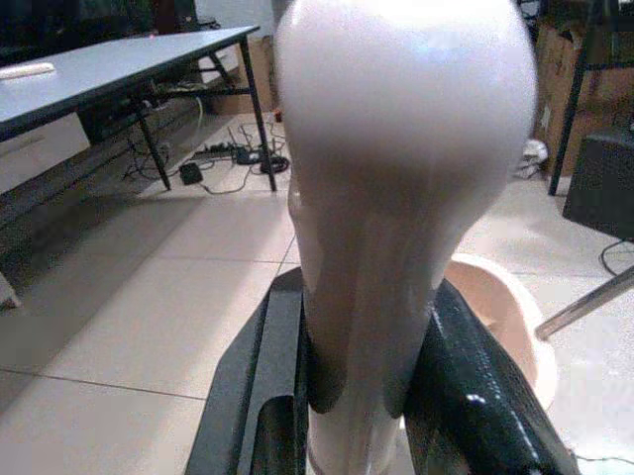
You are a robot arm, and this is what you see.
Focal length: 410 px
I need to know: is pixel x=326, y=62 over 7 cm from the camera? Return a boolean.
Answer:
False
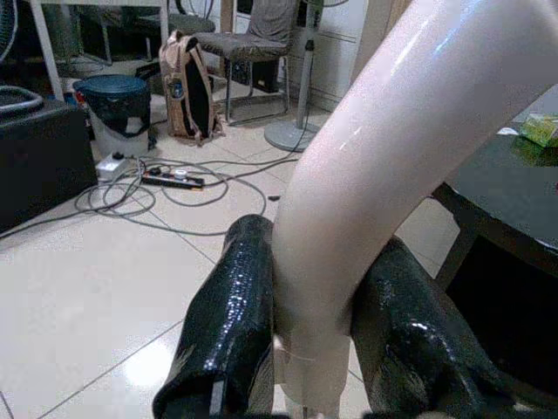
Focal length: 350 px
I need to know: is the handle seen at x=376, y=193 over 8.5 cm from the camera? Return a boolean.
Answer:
False
